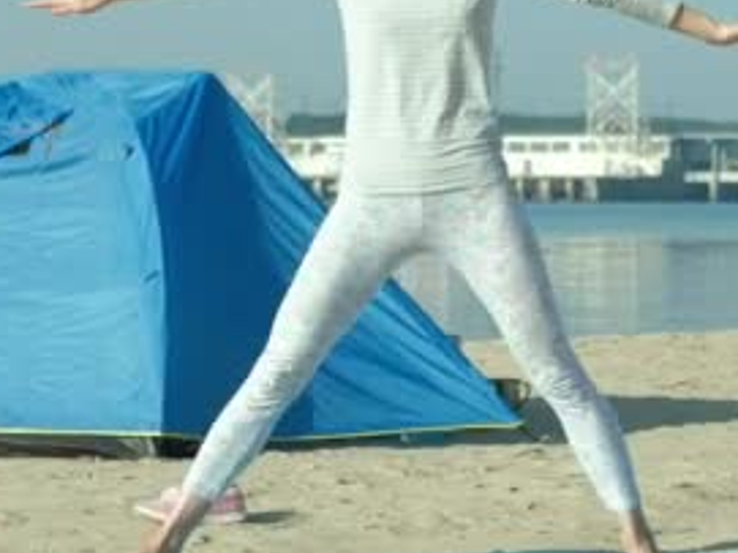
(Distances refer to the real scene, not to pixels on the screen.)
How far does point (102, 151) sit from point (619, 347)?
22.6ft

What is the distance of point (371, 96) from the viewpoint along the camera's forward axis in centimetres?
530

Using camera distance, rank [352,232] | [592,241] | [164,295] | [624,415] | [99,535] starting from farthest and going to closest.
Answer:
[592,241]
[624,415]
[164,295]
[99,535]
[352,232]

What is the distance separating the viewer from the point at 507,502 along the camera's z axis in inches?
295

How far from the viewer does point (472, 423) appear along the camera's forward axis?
9.10 meters

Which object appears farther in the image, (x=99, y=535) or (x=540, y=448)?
(x=540, y=448)

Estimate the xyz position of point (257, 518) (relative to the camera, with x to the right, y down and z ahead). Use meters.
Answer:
(-0.31, 0.67, 7.11)

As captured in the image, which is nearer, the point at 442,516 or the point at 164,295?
the point at 442,516

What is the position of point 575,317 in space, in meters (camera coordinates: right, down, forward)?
(1.81, 0.36, 22.40)

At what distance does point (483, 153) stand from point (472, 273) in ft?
0.85

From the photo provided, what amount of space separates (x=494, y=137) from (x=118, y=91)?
13.5 feet

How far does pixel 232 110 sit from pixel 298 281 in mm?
3979

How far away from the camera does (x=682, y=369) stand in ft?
44.4

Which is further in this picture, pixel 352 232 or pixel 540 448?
pixel 540 448

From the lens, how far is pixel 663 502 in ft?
24.8

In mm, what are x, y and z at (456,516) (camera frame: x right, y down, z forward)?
(244, 672, 7186)

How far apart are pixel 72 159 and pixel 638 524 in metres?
4.06

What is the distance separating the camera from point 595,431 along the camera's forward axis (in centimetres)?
554

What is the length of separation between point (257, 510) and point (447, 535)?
708 mm

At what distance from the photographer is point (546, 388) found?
5.47m

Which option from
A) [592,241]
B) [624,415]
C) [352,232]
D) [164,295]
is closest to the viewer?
[352,232]

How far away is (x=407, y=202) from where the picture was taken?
5.27 m

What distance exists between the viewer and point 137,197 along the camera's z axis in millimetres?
8977
